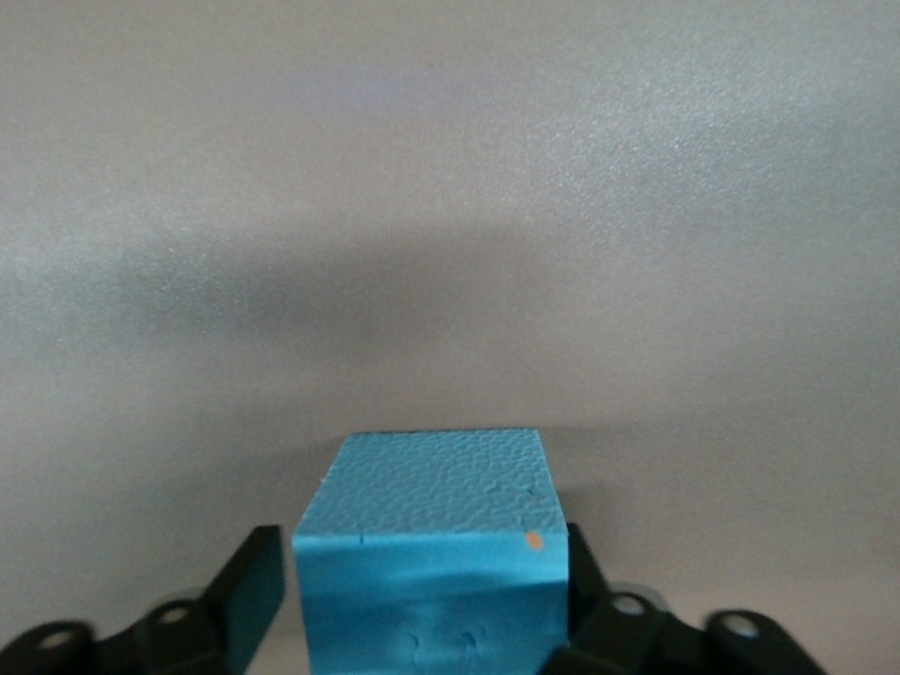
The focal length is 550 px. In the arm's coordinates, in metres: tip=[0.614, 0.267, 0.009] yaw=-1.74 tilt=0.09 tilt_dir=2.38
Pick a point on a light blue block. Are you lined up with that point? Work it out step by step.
Light blue block: pixel (432, 564)
Going straight down, the gripper lands at: (417, 537)
Error right in the image: about 0.008 m
Error up in the image: about 0.023 m (measured in the arm's xy plane; from this camera angle, the point appears below the landing spot)
Image right, in the arm's axes = (cos(yaw), sin(yaw)) = (cos(-1.74), sin(-1.74)) = (-0.168, -0.986)
Image up, in the arm's axes = (-sin(yaw), cos(yaw)) = (0.986, -0.168)
Move = error right * image right + error up * image up = 0.008 * (-0.168, -0.986) + 0.023 * (0.986, -0.168) = (0.021, -0.012) m
Target = tip + move = (0.614, 0.267) + (0.021, -0.012) = (0.635, 0.255) m
Distance to move = sqrt(0.021^2 + (-0.012)^2) = 0.024 m
Lined up (within 0.02 m)? 0.024 >= 0.02, so no
